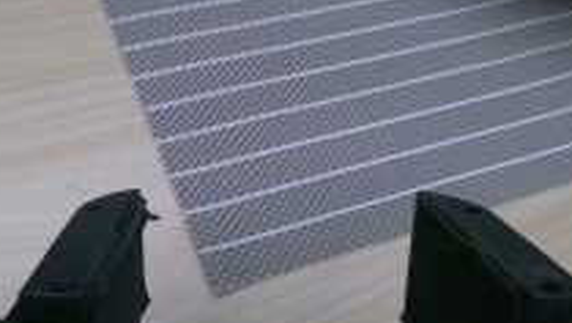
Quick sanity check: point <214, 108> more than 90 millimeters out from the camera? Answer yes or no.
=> yes
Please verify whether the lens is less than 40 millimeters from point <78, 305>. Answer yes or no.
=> no
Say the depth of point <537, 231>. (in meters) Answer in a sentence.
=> Point <537, 231> lies at roughly 0.183 meters from the camera.
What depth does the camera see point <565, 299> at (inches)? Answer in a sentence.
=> The camera is separated from point <565, 299> by 2.9 inches.
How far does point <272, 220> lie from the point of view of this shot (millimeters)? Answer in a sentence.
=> Point <272, 220> has a depth from the camera of 169 millimeters.
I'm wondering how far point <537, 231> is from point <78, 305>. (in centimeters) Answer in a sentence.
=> The direct distance between point <78, 305> and point <537, 231> works out to 15.1 centimeters.
